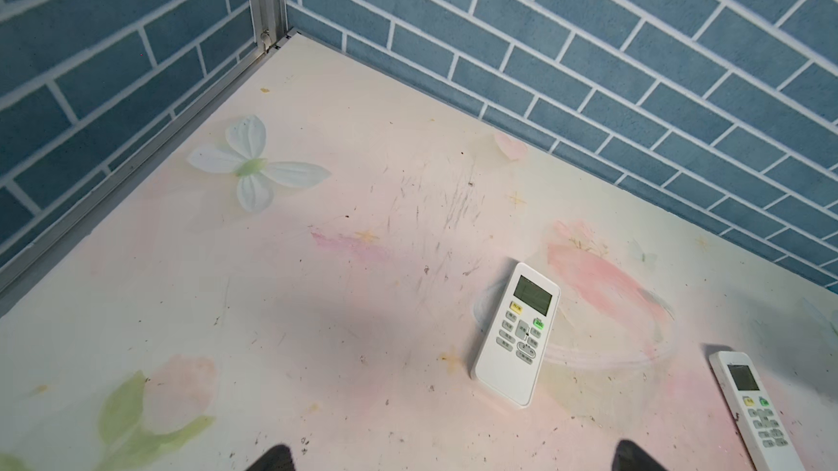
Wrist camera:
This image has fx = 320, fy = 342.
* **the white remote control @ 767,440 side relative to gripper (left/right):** Right.
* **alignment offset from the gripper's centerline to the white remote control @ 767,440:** Right by 13.6 inches, then down by 8.7 inches.
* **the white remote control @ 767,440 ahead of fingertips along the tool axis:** 6.7 inches.
